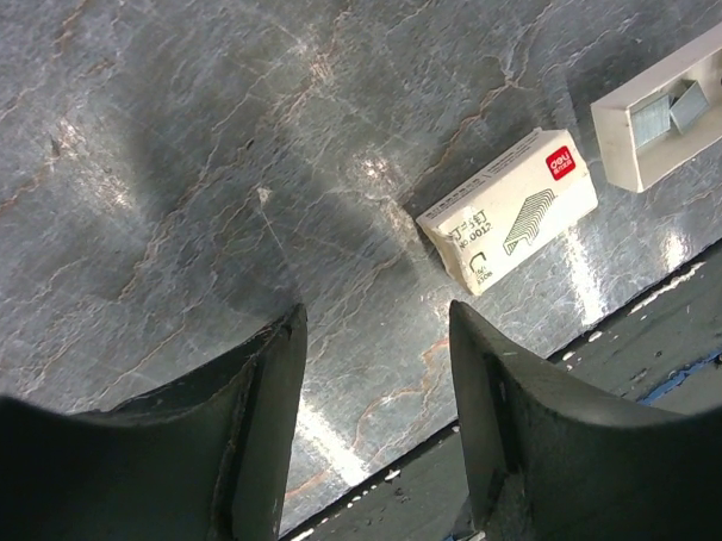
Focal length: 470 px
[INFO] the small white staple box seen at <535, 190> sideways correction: right by 5.0 cm
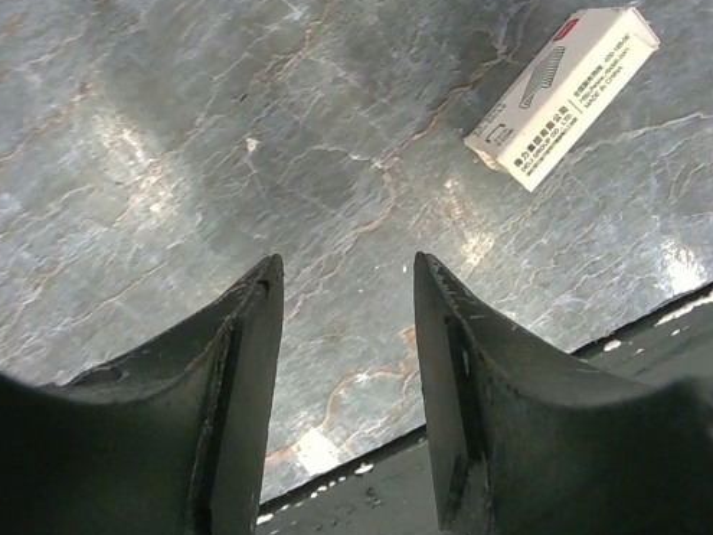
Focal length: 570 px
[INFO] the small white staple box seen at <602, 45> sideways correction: right by 7.0 cm
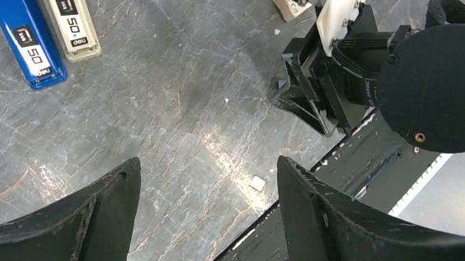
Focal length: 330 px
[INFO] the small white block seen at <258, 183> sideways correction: right by 5.3 cm
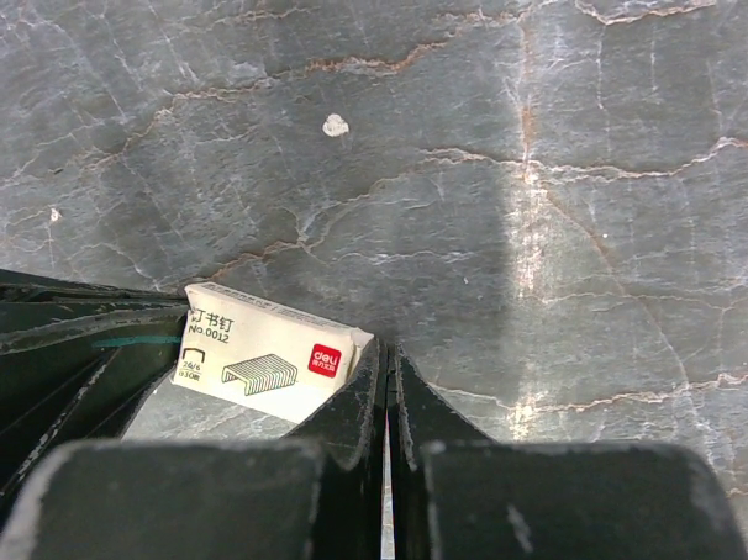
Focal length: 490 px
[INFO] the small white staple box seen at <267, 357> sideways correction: left by 3.5 cm
